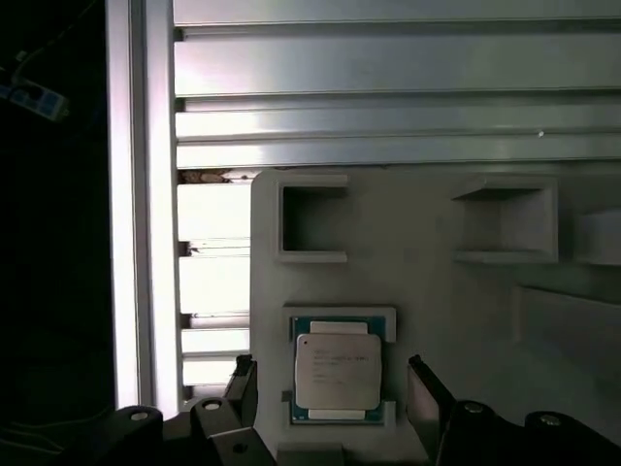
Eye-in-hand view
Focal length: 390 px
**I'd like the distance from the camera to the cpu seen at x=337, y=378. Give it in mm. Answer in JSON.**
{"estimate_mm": 191}

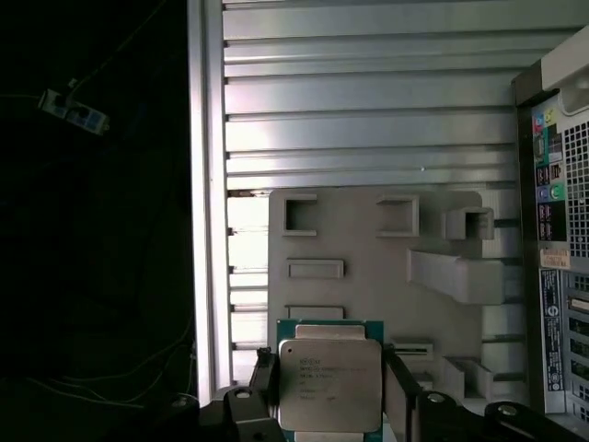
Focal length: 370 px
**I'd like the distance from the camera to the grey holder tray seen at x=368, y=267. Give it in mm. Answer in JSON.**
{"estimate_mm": 370}

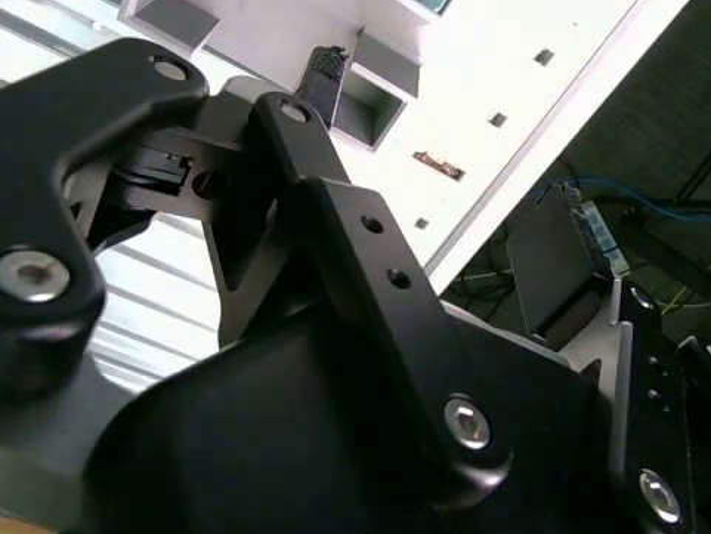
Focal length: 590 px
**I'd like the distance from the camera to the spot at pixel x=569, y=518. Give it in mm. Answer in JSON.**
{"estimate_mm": 74}

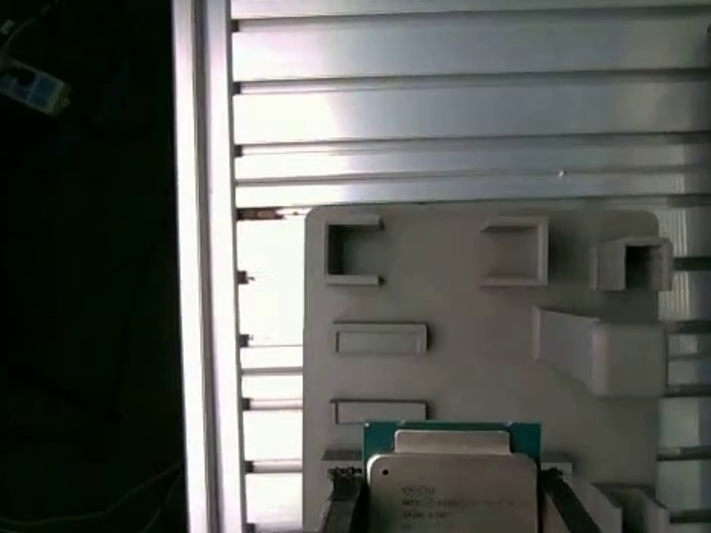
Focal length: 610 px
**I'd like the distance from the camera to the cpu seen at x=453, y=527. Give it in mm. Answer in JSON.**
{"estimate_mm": 146}

